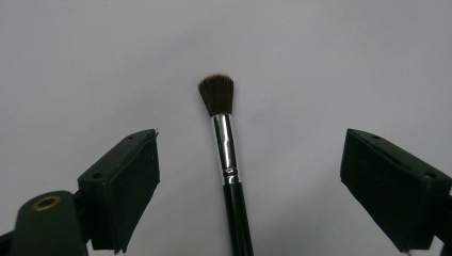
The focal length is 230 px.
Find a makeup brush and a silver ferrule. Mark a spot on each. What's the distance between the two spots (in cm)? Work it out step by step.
Makeup brush: at (215, 88), depth ≈ 16.0 cm
Silver ferrule: at (222, 122), depth ≈ 15.4 cm
Difference in the image plane ≈ 2.4 cm
Depth difference = 16.0 - 15.4 = 0.6 cm
Distance = sqrt(difference in the image plane^2 + depth difference^2) = sqrt(2.4^2 + 0.6^2) = 2.5 cm
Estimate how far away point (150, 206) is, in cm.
14.7
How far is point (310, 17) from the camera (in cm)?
19.4
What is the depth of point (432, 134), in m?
0.156
